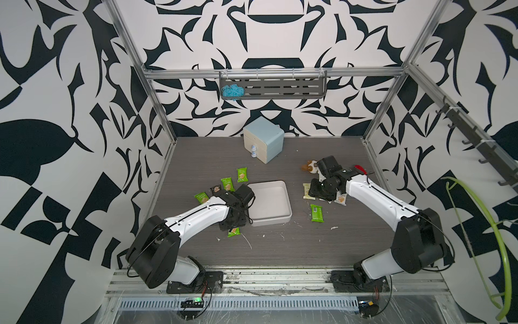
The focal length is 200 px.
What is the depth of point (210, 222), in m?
0.550
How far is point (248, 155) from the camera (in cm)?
113.7
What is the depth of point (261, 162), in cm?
111.2
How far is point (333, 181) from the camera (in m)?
0.637
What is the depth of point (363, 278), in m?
0.661
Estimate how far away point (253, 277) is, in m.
0.767
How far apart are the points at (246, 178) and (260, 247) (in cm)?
33.5
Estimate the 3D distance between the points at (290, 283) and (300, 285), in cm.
3.5
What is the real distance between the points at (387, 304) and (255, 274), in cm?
46.8
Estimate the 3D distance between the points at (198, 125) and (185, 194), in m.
0.428
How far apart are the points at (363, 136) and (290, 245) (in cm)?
83.0
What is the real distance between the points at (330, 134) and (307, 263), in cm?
76.7
